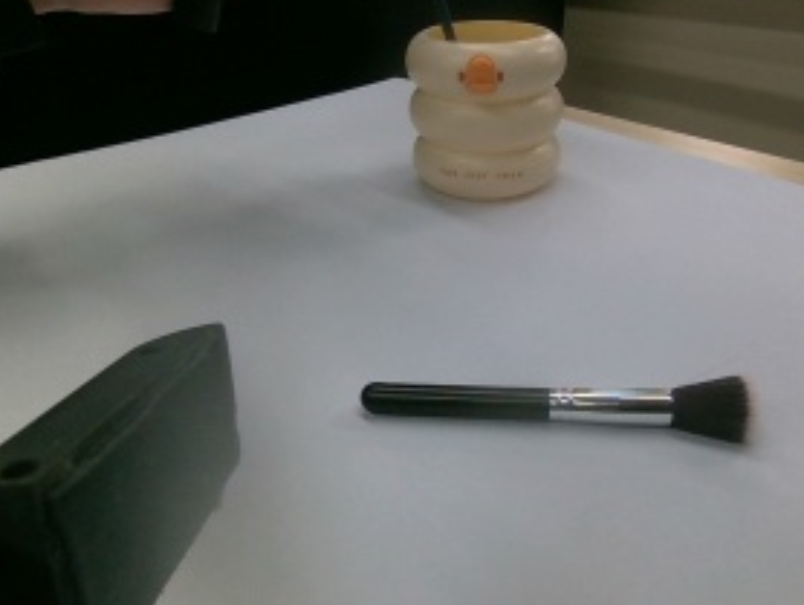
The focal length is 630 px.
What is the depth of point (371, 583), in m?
0.188
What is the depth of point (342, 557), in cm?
19.6
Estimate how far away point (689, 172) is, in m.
0.456
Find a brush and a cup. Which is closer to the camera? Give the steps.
Brush: pixel (701, 409), depth ≈ 23.2 cm
Cup: pixel (484, 76), depth ≈ 36.5 cm
Comparison: 23.2 < 36.5
Closer to the camera: brush
